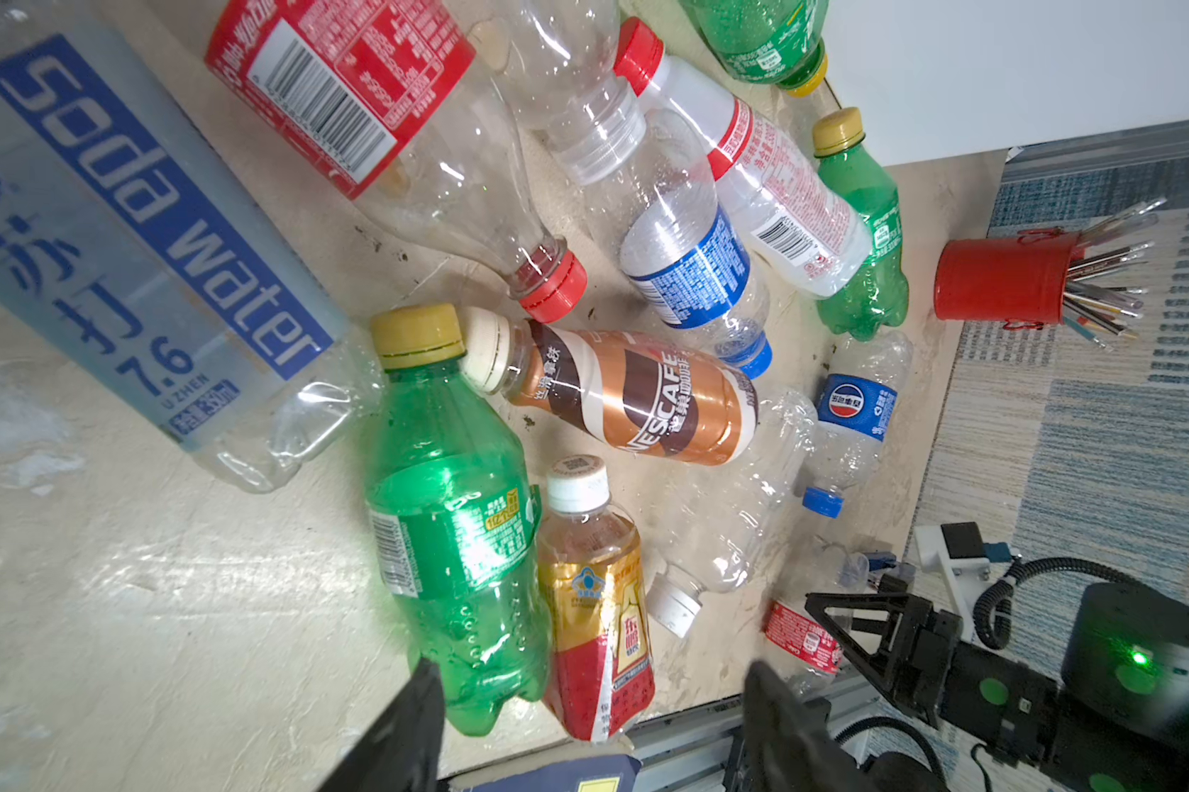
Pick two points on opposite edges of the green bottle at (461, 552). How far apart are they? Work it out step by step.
True size ≈ 15.2 cm
Edge pixels: (412, 307), (495, 719)
Apparent size = √((495 − 412)² + (719 − 307)²) = 420 px
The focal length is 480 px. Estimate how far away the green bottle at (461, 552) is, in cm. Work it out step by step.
Distance from the camera = focal length × true size / apparent size = 480 × 15.2 / 420 = 17.4 cm
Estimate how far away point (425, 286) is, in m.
0.20
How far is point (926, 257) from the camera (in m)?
0.55
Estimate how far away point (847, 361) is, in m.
0.41
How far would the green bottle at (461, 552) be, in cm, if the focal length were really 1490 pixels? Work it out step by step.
Distance from the camera = focal length × true size / apparent size = 1490 × 15.2 / 420 = 53.9 cm
